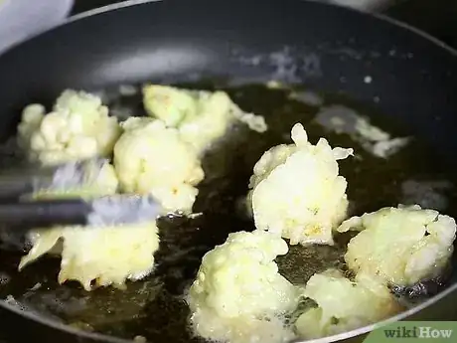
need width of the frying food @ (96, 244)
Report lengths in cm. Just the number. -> 5
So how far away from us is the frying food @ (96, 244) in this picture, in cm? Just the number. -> 50
